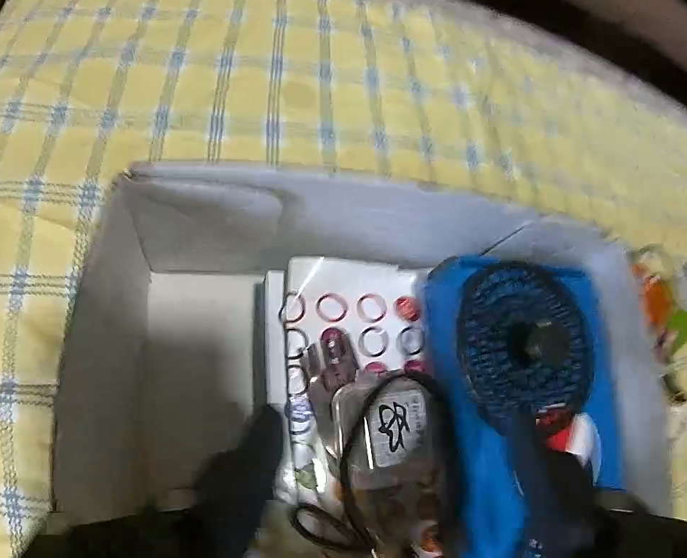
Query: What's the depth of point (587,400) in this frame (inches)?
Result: Point (587,400) sits about 5.8 inches away.
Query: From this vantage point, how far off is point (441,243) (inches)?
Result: The camera is 6.2 inches from point (441,243).
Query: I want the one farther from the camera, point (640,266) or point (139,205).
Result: Point (640,266) is further.
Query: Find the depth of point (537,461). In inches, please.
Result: Depth: 3.4 inches.
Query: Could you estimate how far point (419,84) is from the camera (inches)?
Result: Its depth is about 10.2 inches.
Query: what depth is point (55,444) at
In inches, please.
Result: Approximately 3.2 inches.
